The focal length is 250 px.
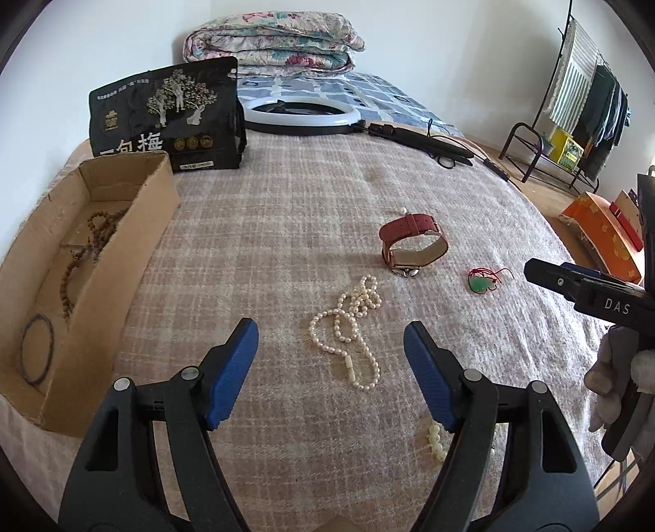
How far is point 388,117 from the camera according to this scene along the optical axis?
0.583m

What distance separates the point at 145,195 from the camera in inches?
6.29

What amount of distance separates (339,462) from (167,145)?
37.0 centimetres

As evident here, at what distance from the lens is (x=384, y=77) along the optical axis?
1268 millimetres

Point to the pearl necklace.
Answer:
(348, 327)

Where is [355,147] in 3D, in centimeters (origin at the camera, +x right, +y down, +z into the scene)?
(4.4, -17.9, 38.0)

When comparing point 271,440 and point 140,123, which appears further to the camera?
point 140,123

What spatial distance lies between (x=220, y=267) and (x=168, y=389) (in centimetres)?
14.7

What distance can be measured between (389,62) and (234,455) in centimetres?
176.6

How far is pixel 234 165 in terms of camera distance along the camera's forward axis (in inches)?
11.68

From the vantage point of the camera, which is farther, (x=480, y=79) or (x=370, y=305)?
(x=480, y=79)

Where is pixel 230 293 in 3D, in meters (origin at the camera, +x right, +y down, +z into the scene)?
(-0.075, 0.027, 0.183)

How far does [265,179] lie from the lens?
28.5 cm

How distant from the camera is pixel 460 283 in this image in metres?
0.220

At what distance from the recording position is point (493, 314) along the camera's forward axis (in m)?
0.201

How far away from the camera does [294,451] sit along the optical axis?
118 millimetres

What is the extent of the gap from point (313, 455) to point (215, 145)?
32.4 cm

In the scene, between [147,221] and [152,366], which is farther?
[147,221]
